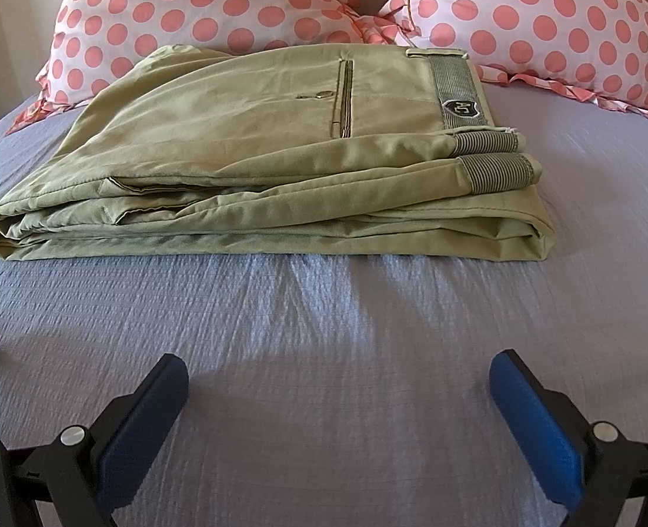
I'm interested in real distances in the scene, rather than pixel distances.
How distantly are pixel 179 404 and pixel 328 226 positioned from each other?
0.092 m

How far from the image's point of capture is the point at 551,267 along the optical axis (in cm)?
14.2

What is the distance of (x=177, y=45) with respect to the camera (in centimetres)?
29.9

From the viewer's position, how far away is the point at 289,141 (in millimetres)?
177

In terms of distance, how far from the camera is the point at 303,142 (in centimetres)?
17.6

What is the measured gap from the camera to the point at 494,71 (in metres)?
0.317

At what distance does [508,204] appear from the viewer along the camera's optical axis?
143mm

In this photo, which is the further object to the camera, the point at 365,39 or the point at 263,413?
the point at 365,39

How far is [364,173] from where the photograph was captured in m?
0.143

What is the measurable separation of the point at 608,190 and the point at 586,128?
0.115 meters

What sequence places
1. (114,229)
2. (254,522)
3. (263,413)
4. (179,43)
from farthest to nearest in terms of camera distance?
(179,43)
(114,229)
(263,413)
(254,522)

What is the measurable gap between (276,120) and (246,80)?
0.080 meters

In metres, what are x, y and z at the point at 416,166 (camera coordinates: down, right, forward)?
(-0.040, 0.038, 0.143)

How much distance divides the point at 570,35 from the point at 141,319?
453mm

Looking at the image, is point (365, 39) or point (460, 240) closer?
point (460, 240)

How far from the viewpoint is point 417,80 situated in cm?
23.9

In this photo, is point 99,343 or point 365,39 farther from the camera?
point 365,39

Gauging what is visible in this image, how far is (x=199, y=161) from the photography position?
14.6 cm

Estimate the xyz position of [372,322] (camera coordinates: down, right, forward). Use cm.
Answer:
(2.2, 1.7, 12.9)

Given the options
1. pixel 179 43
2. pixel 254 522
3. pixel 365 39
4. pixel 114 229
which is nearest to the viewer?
pixel 254 522

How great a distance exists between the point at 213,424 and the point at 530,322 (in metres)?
0.121

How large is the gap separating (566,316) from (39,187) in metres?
0.262

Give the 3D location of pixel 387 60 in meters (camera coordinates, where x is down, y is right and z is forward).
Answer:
(-0.165, 0.051, 0.259)
